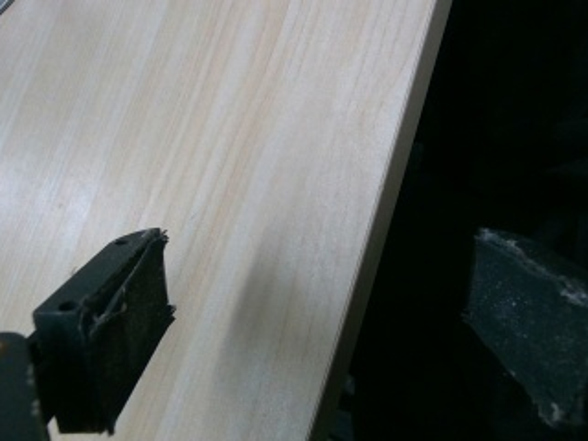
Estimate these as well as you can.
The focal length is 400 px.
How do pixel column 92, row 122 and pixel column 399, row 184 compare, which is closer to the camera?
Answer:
pixel column 399, row 184
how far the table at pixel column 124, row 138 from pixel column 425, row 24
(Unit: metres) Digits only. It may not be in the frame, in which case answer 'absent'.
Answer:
0.113
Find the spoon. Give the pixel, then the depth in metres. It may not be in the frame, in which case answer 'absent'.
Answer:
absent
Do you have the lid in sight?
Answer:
No.
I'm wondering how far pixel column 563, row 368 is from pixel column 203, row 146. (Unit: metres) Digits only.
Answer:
0.113
